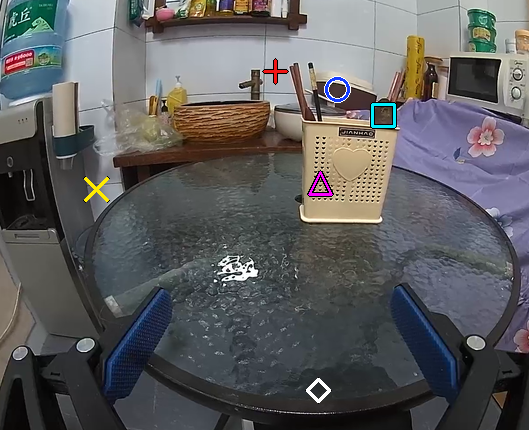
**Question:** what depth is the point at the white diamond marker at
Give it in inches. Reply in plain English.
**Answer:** I'd estimate 7.0 in.

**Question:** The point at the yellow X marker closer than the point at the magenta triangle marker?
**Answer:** no

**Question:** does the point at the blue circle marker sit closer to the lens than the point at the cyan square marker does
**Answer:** no

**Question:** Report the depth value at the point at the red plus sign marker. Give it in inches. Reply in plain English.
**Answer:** It's roughly 47.9 in from the lens.

